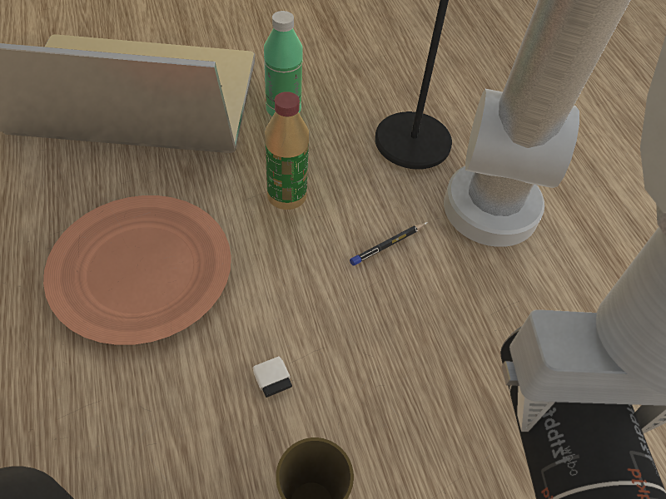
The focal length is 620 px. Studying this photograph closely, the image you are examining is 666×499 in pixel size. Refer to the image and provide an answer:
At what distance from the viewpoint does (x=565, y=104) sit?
0.670 metres

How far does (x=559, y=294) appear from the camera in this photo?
0.812 m

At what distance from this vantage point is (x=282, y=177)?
2.683 ft

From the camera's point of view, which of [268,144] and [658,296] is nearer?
[658,296]

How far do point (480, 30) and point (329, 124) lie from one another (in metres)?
0.389

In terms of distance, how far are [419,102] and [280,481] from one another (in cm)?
56.2

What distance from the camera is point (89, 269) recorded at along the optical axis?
0.787m

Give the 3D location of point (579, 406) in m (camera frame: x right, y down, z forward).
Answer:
(0.136, 0.087, 0.344)

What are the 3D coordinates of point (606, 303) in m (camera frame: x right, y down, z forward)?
(0.130, 0.026, 0.297)

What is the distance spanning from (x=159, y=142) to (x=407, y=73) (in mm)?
434

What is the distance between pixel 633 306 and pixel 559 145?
495mm

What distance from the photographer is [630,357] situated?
0.280 metres

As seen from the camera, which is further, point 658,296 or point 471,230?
point 471,230

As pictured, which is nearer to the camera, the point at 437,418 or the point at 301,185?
the point at 437,418

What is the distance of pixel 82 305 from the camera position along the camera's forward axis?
0.749m

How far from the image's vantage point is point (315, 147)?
946mm

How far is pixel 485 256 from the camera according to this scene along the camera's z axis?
0.842 meters
